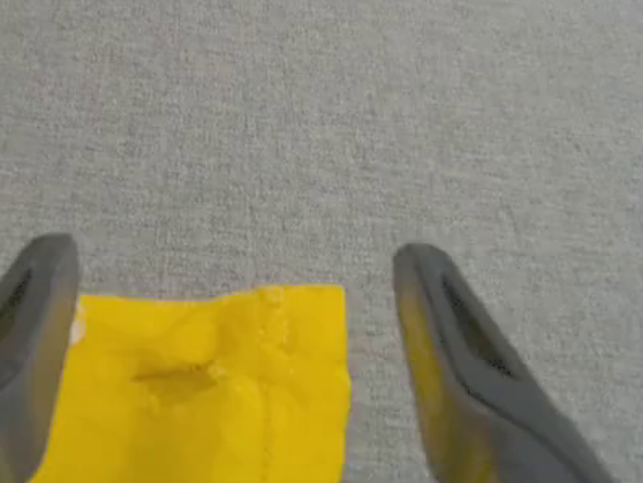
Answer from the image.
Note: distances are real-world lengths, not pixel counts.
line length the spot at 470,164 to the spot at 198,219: 0.079 m
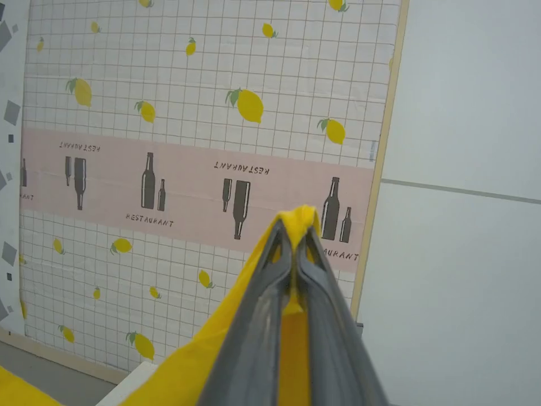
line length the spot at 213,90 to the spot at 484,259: 0.977 m
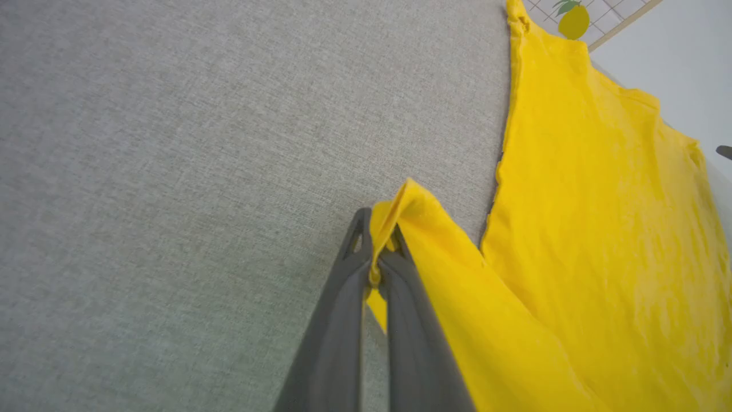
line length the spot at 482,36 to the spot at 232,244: 0.250 m
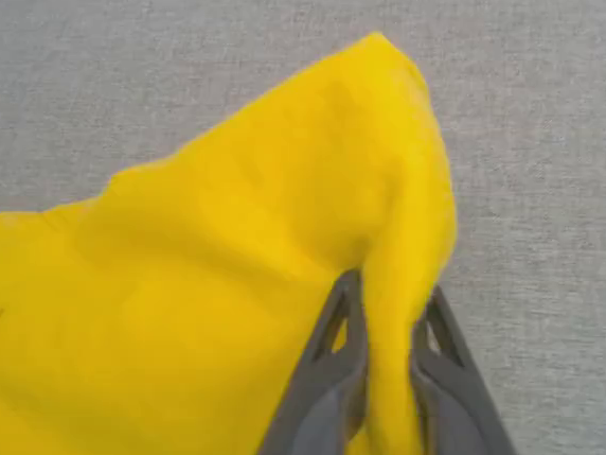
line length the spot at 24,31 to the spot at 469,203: 0.244 m
